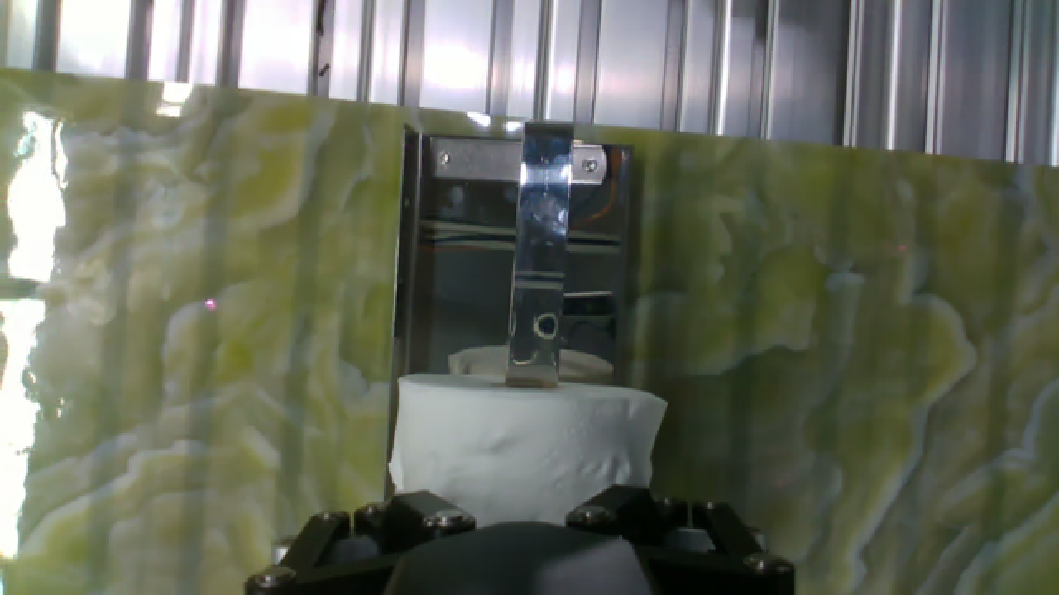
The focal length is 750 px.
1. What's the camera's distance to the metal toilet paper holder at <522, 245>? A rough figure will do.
24 cm.
